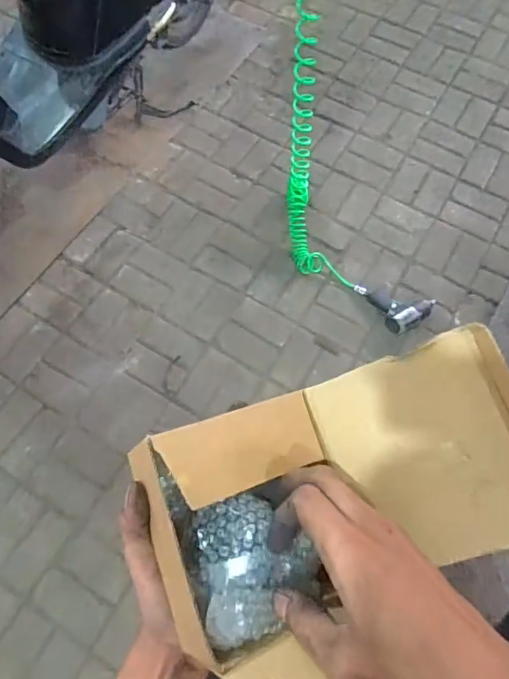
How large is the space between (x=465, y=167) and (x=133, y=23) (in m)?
1.28

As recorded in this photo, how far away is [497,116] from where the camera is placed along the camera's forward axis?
6.638ft

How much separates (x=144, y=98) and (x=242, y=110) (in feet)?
1.29

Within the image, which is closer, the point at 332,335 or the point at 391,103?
the point at 332,335

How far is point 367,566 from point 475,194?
1.90m

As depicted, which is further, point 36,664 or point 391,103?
point 391,103

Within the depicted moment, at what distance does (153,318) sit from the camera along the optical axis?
1661 mm

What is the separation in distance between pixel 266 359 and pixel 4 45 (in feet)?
4.59

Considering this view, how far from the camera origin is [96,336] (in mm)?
1635

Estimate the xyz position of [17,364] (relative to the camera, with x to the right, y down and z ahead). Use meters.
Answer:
(-0.753, 0.079, 1.588)

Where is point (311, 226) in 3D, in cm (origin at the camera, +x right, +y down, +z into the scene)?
(19.5, -39.0, 172.2)

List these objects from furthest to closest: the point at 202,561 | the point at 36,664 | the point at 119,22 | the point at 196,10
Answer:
1. the point at 196,10
2. the point at 119,22
3. the point at 36,664
4. the point at 202,561

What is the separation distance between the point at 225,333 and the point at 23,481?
73.9cm

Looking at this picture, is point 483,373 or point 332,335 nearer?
point 483,373

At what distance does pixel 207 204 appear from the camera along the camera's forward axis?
6.107 ft

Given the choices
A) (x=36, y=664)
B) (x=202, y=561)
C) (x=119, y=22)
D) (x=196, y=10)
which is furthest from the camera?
(x=196, y=10)

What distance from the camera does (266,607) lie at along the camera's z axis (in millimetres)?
308

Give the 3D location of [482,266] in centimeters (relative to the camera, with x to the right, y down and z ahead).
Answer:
(81.2, -25.9, 177.3)

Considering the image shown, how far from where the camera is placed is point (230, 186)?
74.52 inches

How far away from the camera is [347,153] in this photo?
1.94 metres

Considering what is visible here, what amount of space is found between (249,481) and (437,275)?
61.50 inches

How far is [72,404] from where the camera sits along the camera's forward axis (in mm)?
1546

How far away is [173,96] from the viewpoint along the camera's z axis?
207.3 centimetres
